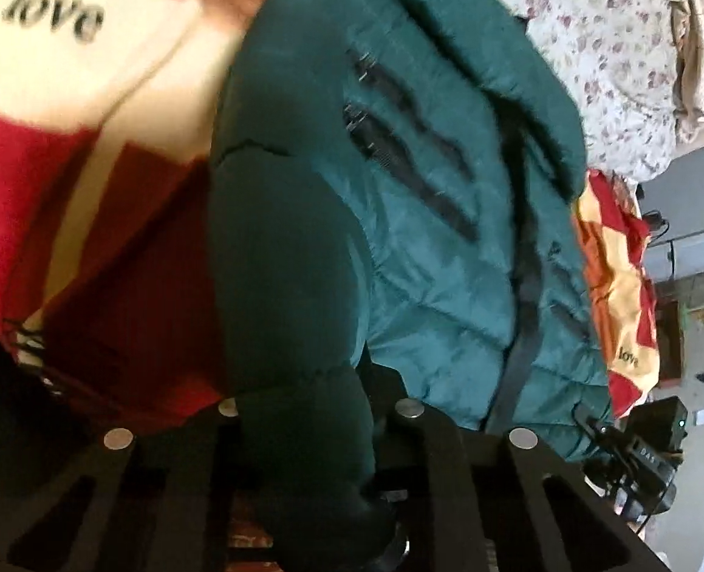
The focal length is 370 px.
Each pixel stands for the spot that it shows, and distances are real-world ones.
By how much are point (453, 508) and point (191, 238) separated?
115 mm

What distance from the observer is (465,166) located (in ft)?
0.683

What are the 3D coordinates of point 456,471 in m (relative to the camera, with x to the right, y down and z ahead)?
(0.021, 0.036, 0.064)

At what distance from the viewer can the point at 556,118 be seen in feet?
1.002

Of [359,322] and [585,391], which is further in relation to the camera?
[585,391]

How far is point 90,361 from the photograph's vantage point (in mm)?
112

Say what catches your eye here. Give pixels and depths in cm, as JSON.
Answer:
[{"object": "dark green puffer jacket", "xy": [383, 167], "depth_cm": 14.7}]

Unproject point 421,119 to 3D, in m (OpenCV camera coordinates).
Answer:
(0.038, -0.088, 0.183)

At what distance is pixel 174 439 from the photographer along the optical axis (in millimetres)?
72

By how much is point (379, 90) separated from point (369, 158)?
4.4 centimetres

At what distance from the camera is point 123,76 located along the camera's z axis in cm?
10.5

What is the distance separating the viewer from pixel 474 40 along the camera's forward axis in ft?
0.792

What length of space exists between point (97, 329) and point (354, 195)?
10.1cm

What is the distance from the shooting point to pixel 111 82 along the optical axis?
0.336 ft

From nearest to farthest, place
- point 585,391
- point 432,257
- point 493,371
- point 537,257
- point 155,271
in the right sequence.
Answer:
point 155,271 → point 432,257 → point 493,371 → point 537,257 → point 585,391

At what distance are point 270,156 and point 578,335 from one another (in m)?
0.353

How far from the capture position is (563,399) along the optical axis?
0.288 metres

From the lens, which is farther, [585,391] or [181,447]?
[585,391]
